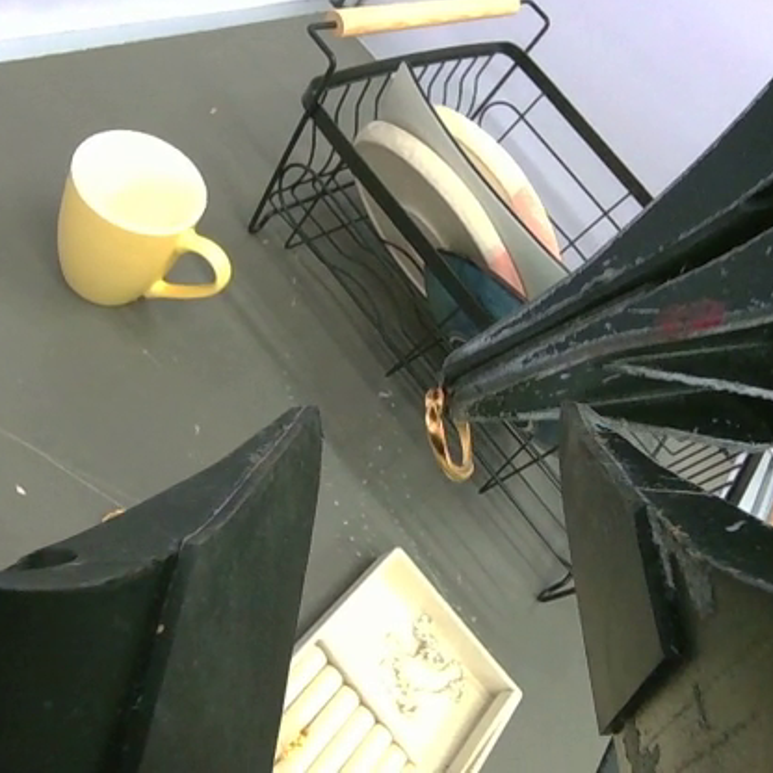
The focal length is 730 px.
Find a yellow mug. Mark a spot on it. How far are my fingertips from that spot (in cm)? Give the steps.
Where the fingertips would meet: pixel (435, 421), depth ≈ 14.9 cm
Yellow mug: pixel (134, 196), depth ≈ 49.3 cm
Forward = object depth - fingertip depth = 49.3 - 14.9 = 34.4 cm
Right of the fingertips ≈ -20.3 cm
Down from the fingertips ≈ -10.9 cm
Distance = sqrt(forward^2 + right^2 + down^2) = sqrt(34.4^2 + (-20.3)^2 + (-10.9)^2) = 41.4 cm
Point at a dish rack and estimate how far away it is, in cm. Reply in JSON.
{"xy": [489, 80], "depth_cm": 77.8}
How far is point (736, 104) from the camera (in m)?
0.735
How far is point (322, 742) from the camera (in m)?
0.420
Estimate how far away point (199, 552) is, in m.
0.077
